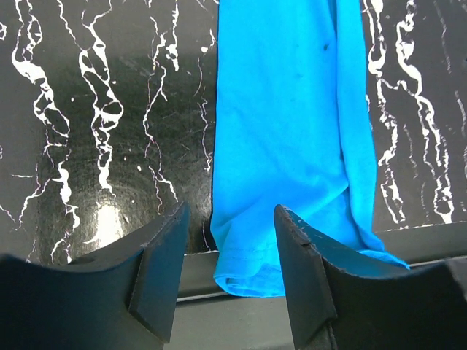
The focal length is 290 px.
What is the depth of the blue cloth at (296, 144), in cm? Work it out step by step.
Actual size ≈ 15.6 cm
Edge pixels: (215, 150), (372, 139)
Size in the image = √((372 − 215)² + (150 − 139)²) = 157 px
Distance = focal length × actual size / size in the image = 290 × 15.6 / 157 = 28.8 cm
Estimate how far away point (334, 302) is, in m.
0.066
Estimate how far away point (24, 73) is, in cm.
24.7
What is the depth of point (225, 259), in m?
0.218
